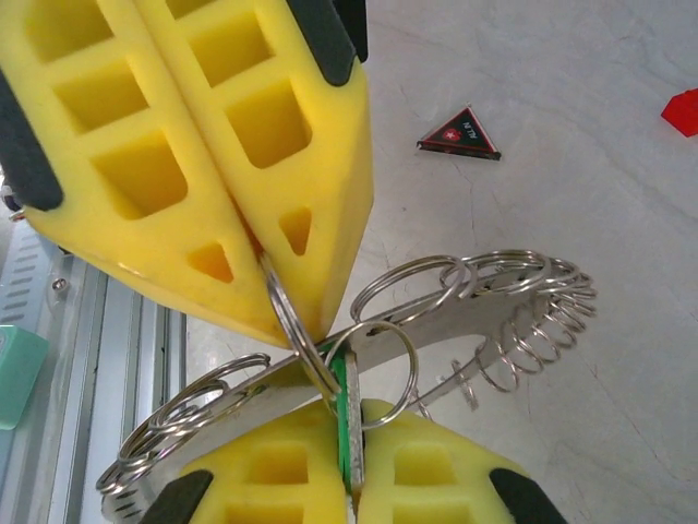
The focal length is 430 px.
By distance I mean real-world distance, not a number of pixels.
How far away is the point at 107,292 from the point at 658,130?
0.47 meters

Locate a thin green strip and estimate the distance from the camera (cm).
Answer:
(347, 431), 6.7 cm

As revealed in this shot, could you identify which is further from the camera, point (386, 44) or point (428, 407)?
point (386, 44)

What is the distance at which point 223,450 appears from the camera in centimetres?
7.0

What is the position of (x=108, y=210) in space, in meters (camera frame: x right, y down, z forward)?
(-0.032, -0.007, 0.057)

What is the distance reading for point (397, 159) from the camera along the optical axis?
367mm

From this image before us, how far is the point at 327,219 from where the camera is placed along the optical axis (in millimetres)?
61

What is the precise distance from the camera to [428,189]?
347 millimetres

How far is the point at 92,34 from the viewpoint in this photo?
0.06m

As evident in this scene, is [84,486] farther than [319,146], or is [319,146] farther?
[84,486]

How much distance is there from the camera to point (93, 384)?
0.936 ft

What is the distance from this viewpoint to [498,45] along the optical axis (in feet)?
1.44

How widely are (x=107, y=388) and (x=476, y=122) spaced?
13.85 inches

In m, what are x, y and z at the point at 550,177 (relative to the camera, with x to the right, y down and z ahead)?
(0.166, -0.069, 0.342)

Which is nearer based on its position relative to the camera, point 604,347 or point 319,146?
point 319,146

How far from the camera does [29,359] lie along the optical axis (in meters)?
0.28

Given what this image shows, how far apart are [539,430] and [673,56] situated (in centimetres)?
39.0

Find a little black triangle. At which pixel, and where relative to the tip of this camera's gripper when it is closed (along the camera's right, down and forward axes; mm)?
(460, 134), offset (98, -145, 273)

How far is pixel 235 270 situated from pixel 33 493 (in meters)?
0.29
